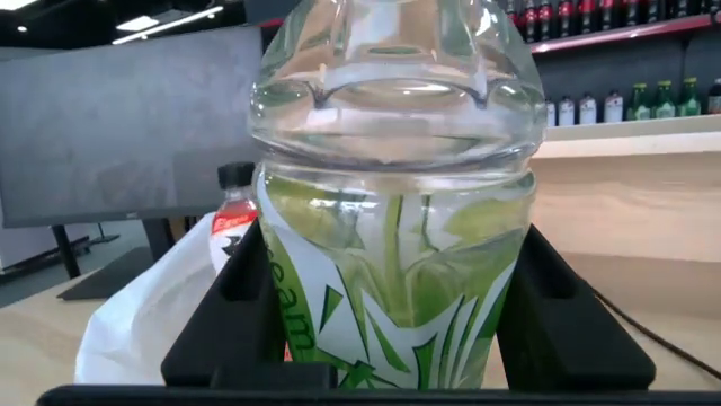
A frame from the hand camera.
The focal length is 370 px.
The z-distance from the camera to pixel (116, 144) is 61.5 centimeters.
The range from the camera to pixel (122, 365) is 26.3 centimeters.
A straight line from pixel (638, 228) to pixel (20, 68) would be 97.6 centimeters long.
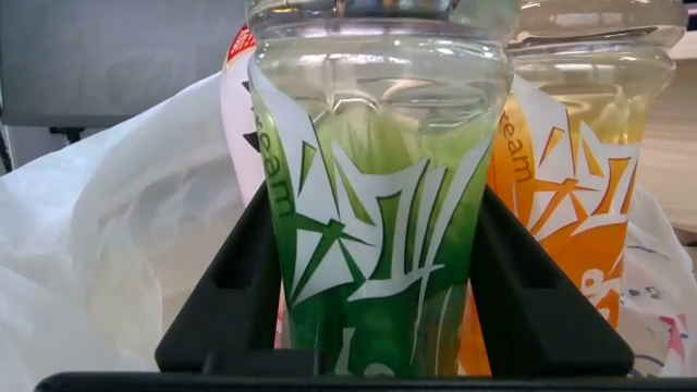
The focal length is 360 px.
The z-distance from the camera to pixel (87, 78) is 50.5 centimeters.
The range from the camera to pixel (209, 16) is 44.5 centimeters.
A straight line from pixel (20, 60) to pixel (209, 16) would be 32.2 centimeters long.
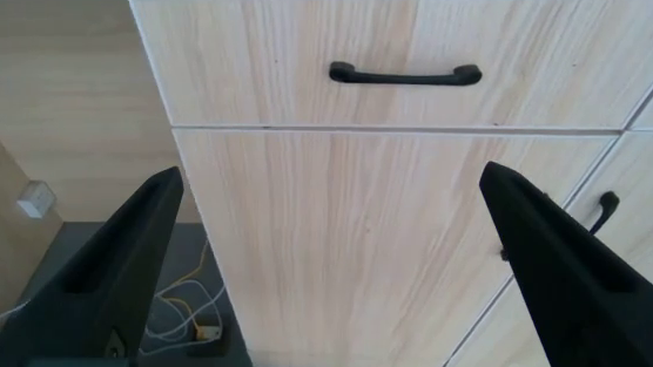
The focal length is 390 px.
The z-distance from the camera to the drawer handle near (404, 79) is 31.6 centimeters.
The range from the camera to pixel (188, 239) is 128.0 centimeters.
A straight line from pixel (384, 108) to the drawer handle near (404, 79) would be 4.0 centimeters long.
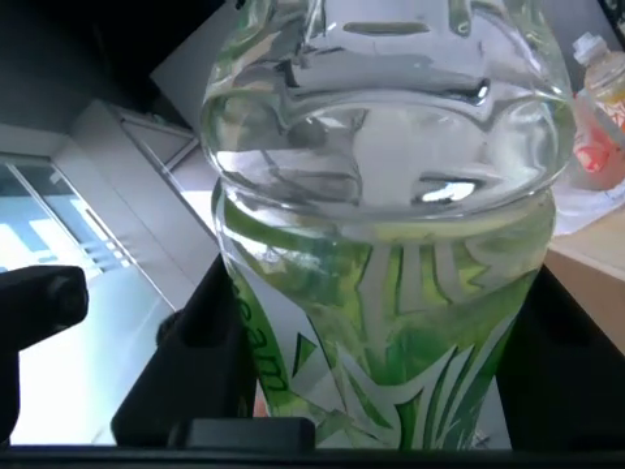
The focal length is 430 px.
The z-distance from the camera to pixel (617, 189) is 58.4 centimeters.
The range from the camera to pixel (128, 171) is 289.5 centimeters.
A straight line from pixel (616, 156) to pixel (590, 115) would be 8.1 centimeters long.
